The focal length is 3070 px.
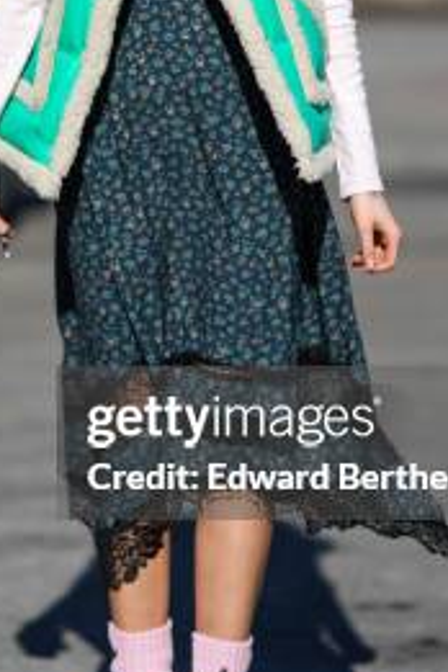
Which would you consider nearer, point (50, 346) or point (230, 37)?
point (230, 37)

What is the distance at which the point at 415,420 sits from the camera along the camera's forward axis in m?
4.69

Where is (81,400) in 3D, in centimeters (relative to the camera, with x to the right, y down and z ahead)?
(-20, 9, 430)

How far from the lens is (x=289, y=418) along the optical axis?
4.29 meters

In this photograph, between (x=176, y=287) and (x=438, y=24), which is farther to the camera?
(x=438, y=24)

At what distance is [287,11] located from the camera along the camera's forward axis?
420 cm

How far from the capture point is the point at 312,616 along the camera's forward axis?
575cm

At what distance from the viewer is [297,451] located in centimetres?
431

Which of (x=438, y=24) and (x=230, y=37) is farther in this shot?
(x=438, y=24)

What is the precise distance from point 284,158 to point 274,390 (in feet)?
1.06

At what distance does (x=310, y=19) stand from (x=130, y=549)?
791 millimetres

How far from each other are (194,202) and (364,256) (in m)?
0.27

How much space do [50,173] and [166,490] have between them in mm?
474

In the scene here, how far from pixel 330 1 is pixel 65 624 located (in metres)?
1.77

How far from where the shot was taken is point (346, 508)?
14.3 feet

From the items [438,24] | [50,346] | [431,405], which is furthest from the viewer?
[438,24]

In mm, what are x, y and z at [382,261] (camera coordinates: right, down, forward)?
(223, -105, 4336)

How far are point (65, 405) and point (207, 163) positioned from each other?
40 cm

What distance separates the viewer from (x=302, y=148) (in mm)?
4209

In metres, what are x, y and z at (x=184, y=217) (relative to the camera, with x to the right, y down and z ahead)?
(-0.05, -0.16, 4.24)

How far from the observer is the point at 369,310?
9.84m

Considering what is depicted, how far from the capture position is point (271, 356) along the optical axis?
4254 millimetres

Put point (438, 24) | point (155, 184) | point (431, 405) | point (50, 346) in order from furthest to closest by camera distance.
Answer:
point (438, 24), point (50, 346), point (431, 405), point (155, 184)
